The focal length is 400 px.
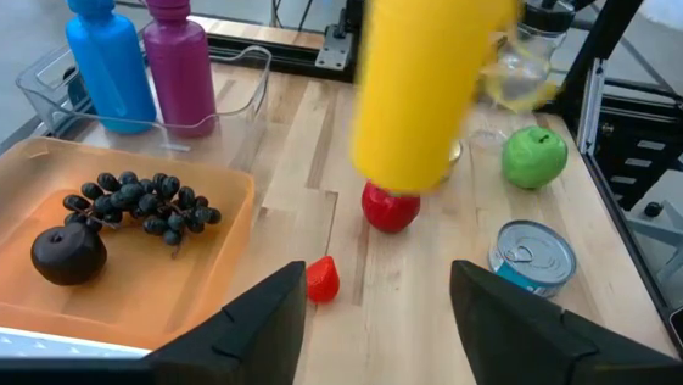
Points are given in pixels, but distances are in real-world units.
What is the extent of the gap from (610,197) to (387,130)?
1.518 feet

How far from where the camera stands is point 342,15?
2.112 feet

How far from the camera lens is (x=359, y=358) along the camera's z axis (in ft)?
1.14

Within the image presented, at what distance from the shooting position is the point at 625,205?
31.07 inches

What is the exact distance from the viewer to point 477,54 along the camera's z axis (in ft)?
0.69

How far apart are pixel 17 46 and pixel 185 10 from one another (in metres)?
2.80

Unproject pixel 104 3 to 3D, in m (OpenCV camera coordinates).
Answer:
(-0.261, -0.208, 0.439)

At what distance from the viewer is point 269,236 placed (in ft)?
1.44

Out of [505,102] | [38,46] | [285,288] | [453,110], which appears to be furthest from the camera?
[38,46]

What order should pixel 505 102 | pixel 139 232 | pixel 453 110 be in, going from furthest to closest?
pixel 505 102 > pixel 139 232 > pixel 453 110

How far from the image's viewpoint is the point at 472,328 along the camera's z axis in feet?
0.30

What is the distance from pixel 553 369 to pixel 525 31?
0.51 m

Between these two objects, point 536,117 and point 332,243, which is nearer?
point 332,243

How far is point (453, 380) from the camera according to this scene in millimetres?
341

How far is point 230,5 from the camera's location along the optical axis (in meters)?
3.26

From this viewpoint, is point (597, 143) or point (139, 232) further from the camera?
point (597, 143)

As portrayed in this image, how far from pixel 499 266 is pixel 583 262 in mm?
121

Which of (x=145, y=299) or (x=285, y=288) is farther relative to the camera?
(x=145, y=299)

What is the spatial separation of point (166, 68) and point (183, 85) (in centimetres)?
2.7

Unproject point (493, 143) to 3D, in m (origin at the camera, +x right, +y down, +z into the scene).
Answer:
(0.237, -0.076, 0.614)

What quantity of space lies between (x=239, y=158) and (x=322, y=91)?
0.22 m

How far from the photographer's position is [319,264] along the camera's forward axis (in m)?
0.38

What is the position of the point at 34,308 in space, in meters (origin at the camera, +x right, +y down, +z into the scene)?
(-0.279, 0.106, 0.353)
